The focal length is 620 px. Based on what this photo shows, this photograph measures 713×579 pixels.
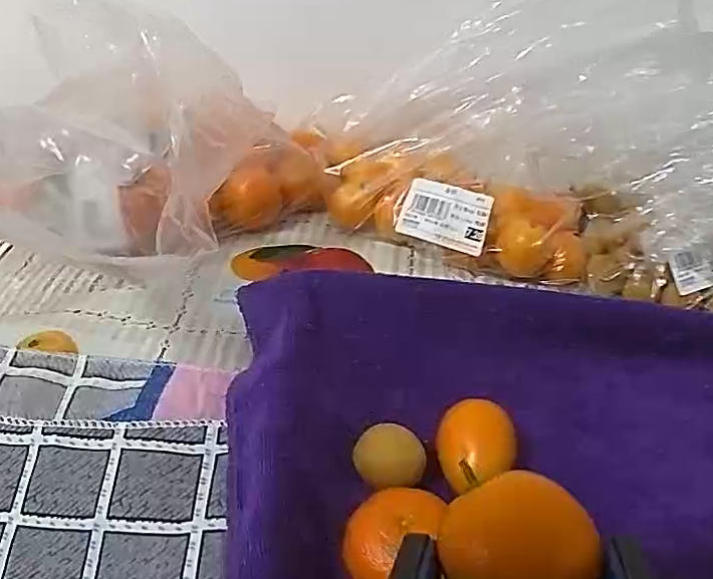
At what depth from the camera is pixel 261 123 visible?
36.8 cm

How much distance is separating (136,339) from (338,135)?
7.33 inches

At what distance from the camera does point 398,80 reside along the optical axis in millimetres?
378

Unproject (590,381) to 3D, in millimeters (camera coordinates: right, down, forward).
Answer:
(117, 46, 292)

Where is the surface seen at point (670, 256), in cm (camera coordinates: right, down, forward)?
(19.0, -2.5, 34.5)

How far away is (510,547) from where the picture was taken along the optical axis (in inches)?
4.02

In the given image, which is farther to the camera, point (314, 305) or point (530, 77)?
point (530, 77)

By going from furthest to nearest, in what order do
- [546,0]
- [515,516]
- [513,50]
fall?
[513,50] > [546,0] > [515,516]

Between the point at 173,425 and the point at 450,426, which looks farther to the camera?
the point at 173,425

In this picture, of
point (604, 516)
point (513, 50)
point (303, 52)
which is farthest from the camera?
point (303, 52)

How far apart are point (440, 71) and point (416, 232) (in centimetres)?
10.2

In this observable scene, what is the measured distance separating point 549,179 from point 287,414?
0.239 metres

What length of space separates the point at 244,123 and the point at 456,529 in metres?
0.297

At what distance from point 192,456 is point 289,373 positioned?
2.19 inches

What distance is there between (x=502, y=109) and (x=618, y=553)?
1.034 feet

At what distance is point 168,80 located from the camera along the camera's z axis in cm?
26.6

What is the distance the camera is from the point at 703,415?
0.276 m

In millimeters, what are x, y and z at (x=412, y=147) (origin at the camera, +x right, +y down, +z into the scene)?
(32, -89, 379)

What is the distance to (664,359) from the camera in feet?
0.988

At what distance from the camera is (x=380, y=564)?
0.592ft

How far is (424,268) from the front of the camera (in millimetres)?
373

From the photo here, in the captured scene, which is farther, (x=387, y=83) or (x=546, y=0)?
(x=387, y=83)

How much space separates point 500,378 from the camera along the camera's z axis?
0.287 metres
